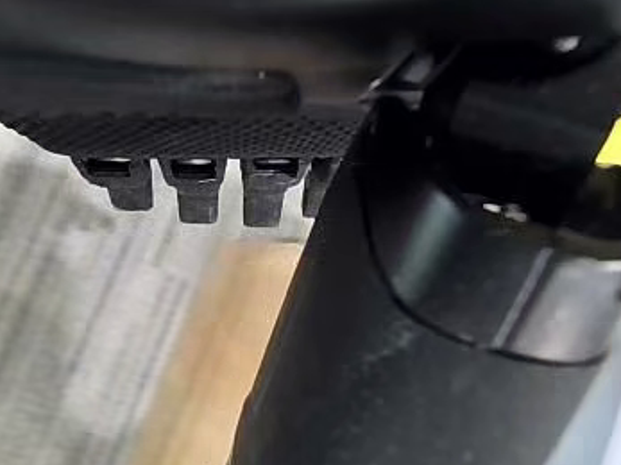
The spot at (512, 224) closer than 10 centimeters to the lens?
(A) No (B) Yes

(B) Yes

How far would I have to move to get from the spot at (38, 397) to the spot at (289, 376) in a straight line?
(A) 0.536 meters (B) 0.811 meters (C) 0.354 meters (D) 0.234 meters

(A) 0.536 meters

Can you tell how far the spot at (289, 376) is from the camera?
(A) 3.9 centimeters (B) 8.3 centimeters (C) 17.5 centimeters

(B) 8.3 centimeters

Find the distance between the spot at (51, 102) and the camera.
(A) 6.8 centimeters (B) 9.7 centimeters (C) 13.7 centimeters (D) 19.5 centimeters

(A) 6.8 centimeters

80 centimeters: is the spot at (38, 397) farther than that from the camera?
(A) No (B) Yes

(A) No

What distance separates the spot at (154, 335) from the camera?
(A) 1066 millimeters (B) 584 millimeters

(B) 584 millimeters

